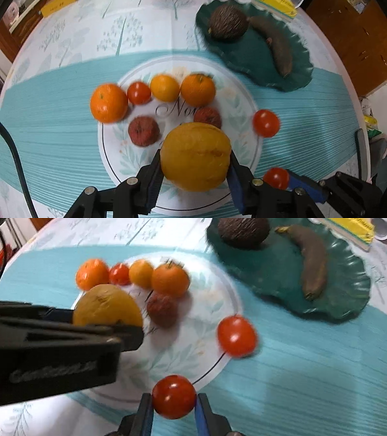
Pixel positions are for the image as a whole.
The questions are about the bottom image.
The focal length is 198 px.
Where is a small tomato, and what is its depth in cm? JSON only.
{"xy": [174, 395], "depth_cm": 11.2}
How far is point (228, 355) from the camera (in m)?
0.167
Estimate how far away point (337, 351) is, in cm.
14.8
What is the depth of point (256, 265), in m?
0.207
